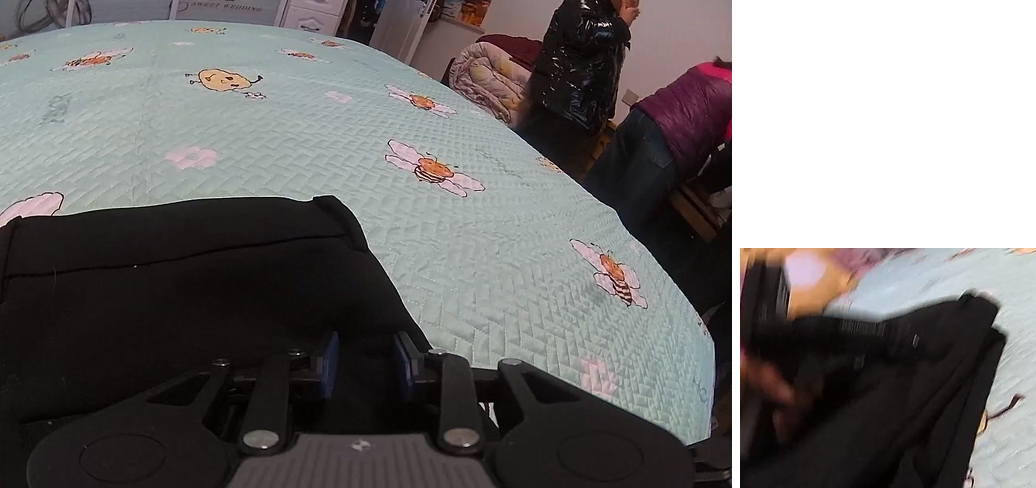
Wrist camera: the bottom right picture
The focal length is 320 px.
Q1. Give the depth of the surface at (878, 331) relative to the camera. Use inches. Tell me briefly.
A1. In this image, the depth of the surface at (878, 331) is roughly 10.7 inches.

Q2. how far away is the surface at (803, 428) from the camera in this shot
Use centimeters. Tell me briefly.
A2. The camera sees the surface at (803, 428) at a depth of 30.9 centimeters.

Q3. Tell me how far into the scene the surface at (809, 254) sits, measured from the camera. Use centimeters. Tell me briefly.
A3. The surface at (809, 254) is at a depth of 149.3 centimeters.

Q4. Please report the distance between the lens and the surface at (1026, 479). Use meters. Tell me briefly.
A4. The surface at (1026, 479) lies at roughly 0.183 meters from the camera.

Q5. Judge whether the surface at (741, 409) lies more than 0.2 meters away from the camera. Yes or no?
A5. yes

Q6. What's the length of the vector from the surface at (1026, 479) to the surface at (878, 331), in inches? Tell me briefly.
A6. The 3D distance between the surface at (1026, 479) and the surface at (878, 331) comes to 6.5 inches.

